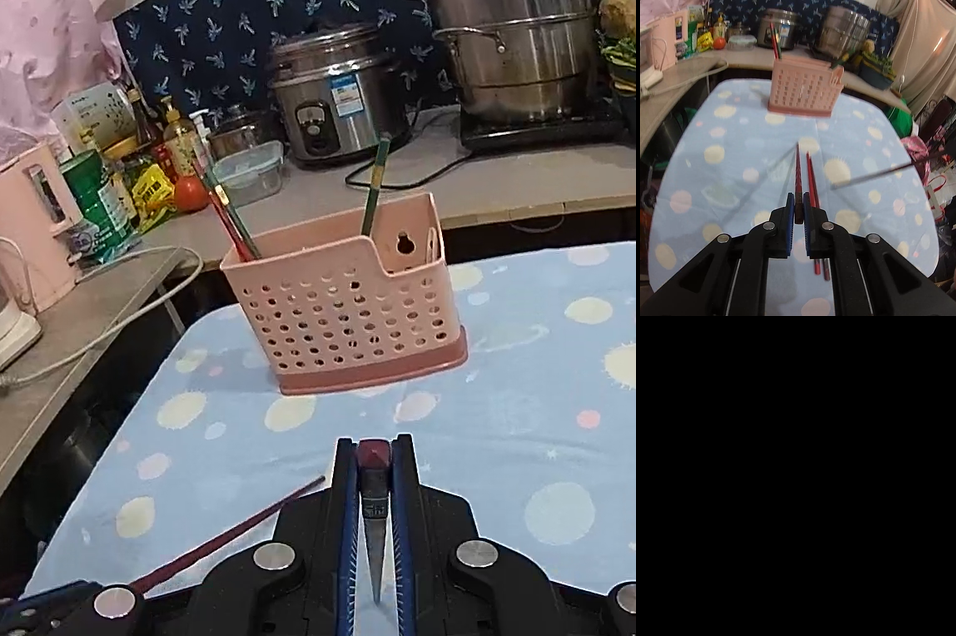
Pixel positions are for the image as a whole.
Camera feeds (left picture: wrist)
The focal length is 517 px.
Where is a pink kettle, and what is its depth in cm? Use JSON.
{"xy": [28, 219], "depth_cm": 68.1}
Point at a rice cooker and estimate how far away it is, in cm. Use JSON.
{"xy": [336, 94], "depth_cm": 86.9}
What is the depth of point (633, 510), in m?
0.293
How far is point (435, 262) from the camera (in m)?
0.415
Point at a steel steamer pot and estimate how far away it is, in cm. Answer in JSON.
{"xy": [511, 27], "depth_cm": 67.2}
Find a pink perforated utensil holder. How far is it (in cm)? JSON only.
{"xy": [348, 302], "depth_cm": 43.4}
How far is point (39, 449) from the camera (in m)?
0.625
